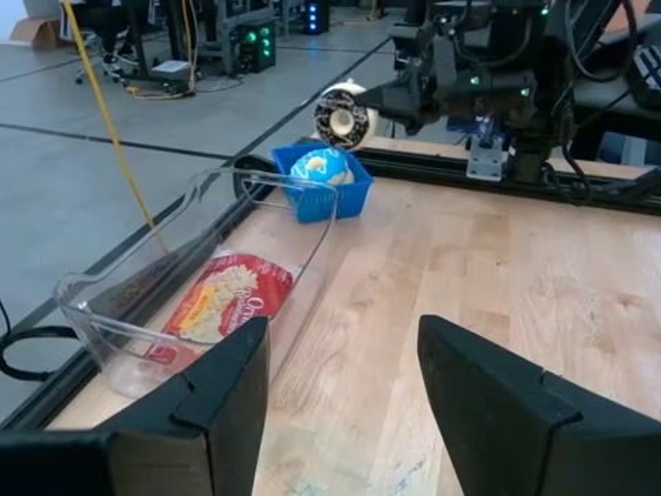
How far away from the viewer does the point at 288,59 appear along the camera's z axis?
16.873 feet

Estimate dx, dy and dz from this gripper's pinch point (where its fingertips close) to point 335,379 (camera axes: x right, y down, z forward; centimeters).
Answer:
(0.1, 9.4, 27.8)

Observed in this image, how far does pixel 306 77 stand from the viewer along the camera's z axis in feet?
14.73

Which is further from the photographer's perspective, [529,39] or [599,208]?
[599,208]

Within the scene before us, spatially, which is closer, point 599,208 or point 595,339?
point 595,339

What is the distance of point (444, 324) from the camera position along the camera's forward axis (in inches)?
3.88

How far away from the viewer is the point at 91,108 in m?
3.62

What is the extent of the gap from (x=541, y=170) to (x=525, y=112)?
0.14m

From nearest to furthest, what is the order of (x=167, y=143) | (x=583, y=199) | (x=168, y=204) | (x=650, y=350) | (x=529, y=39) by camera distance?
(x=650, y=350), (x=529, y=39), (x=583, y=199), (x=168, y=204), (x=167, y=143)

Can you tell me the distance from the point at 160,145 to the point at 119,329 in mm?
2989

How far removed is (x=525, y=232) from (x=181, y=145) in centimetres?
282.2

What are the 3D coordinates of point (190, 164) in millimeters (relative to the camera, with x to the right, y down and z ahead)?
(-884, -525, 2763)

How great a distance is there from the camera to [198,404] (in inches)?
2.46

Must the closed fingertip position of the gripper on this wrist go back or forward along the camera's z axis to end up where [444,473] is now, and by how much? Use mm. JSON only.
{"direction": "forward", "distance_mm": 211}

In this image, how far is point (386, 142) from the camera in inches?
32.53

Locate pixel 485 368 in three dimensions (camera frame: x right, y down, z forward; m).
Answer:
(0.026, 0.020, 0.077)

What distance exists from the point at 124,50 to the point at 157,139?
2.00m

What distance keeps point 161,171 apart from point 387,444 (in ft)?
8.71

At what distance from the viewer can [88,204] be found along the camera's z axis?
2.33 metres

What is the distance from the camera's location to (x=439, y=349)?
3.68 inches

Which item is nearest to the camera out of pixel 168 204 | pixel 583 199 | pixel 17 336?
pixel 583 199

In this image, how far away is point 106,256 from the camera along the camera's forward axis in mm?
1929

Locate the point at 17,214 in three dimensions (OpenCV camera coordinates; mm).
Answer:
(-1651, -178, 2228)

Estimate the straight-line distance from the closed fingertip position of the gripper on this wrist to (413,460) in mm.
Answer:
263

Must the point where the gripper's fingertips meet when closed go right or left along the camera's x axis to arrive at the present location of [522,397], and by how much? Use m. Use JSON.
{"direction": "right", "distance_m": 0.025}

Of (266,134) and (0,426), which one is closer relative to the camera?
(0,426)

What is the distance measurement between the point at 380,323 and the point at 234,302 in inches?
5.76
